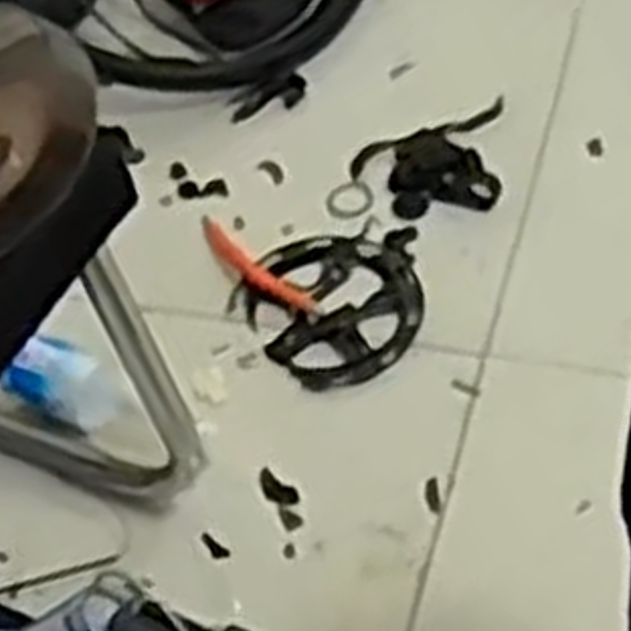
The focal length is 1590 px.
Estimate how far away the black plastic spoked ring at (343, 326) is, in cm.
142.9
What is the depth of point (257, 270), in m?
1.46
